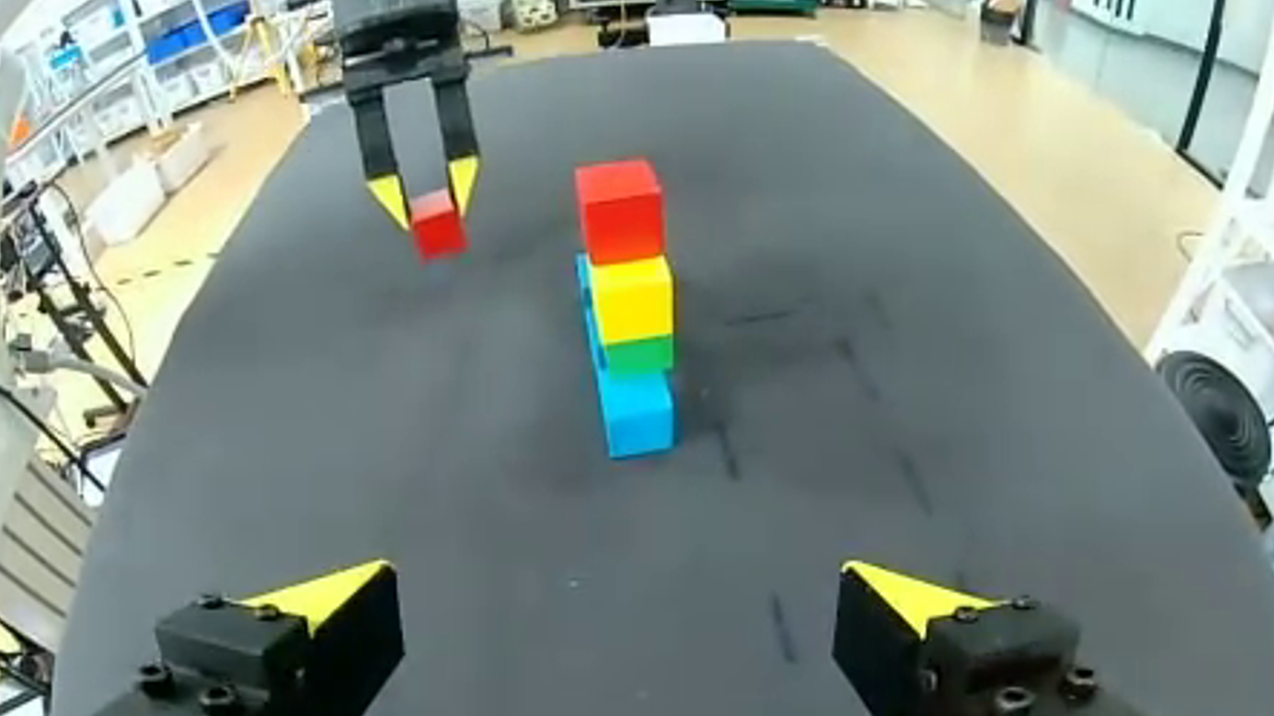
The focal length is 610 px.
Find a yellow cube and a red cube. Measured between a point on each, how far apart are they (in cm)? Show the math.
Yellow cube: pixel (631, 291), depth ≈ 23.4 cm
Red cube: pixel (616, 194), depth ≈ 22.1 cm
Gap in the image plane ≈ 3.6 cm
Depth gap = 23.4 - 22.1 = 1.3 cm
Distance = sqrt(gap in the image plane^2 + depth gap^2) = sqrt(3.6^2 + 1.3^2) = 3.8 cm
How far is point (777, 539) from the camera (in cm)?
24.8
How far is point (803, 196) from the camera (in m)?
0.435
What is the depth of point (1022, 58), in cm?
306.0
